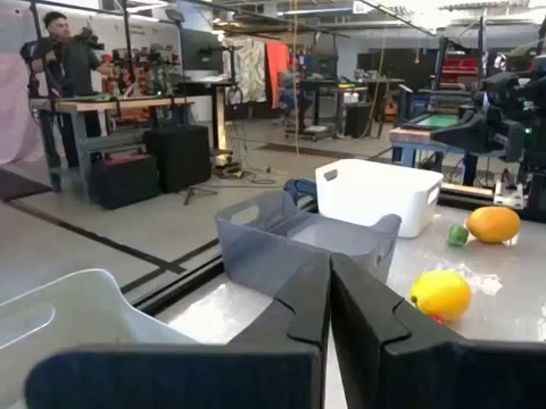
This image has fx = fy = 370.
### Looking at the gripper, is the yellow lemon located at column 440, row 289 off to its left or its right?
Right.

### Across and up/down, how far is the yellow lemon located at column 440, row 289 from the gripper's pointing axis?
Right: 5.1 inches / down: 5.7 inches.

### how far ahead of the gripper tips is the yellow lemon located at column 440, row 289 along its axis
~8.7 inches.

